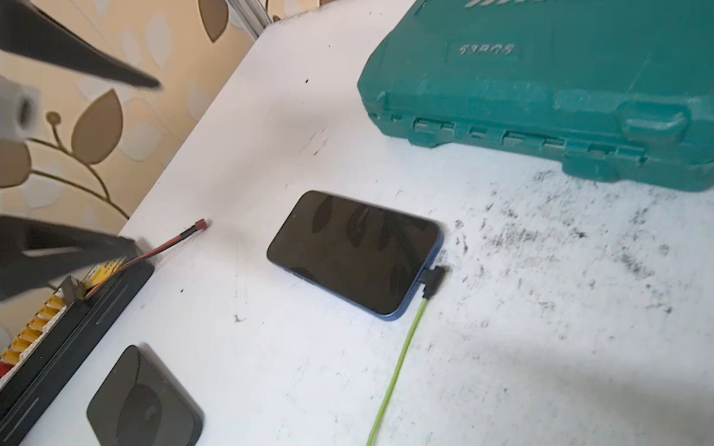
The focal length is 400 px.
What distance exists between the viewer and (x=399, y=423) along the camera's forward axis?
21.1 centimetres

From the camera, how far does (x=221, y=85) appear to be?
29.31 inches

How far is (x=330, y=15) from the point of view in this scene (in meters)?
0.60

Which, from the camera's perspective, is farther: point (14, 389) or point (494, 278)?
point (14, 389)

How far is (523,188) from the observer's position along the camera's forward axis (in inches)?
10.36

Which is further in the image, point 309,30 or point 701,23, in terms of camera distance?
point 309,30

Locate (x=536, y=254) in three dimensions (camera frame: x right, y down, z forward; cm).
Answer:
(10.1, 1.8, 23.2)

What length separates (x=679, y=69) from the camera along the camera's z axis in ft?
0.64

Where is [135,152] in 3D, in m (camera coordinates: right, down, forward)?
(-0.360, -0.104, 0.642)

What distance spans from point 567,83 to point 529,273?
3.69 inches

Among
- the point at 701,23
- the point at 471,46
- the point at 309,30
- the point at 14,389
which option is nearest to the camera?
the point at 701,23

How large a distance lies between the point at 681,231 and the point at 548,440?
0.12 metres

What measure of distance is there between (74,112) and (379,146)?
0.49 m

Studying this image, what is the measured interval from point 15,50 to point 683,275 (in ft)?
1.09

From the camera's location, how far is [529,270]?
228mm

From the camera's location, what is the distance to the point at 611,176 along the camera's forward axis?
0.23 metres

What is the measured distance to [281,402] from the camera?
0.833 ft

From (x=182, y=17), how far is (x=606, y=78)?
67.7 cm

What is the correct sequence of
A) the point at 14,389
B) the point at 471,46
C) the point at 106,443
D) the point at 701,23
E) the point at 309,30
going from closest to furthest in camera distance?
1. the point at 701,23
2. the point at 471,46
3. the point at 106,443
4. the point at 14,389
5. the point at 309,30

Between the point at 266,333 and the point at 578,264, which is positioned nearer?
the point at 578,264

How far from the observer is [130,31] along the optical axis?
0.63 m

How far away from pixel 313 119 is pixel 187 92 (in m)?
0.37

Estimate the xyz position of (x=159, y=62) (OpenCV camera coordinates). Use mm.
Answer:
(-324, -240, 663)
